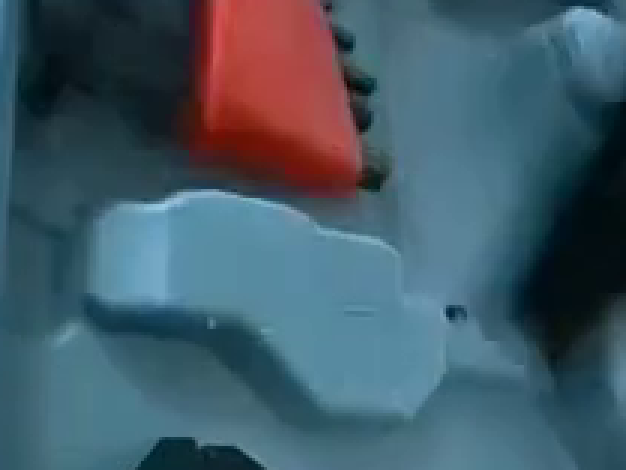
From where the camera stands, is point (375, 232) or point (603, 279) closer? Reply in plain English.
Point (603, 279) is the nearer one.

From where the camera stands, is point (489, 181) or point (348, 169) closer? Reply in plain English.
Point (348, 169) is the nearer one.

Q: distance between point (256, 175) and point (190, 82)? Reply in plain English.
Around 0.6 inches, point to point.

